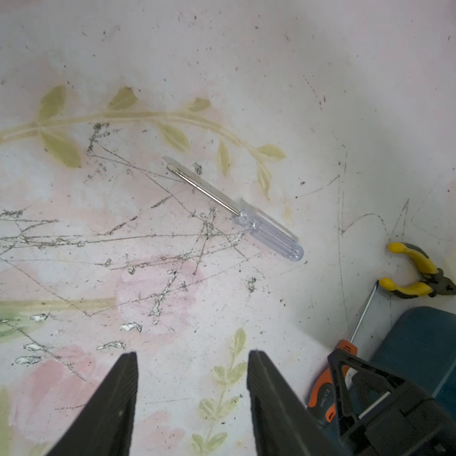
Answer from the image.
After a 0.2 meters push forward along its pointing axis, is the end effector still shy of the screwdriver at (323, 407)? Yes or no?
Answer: No
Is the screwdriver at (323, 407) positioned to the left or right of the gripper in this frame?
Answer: Right
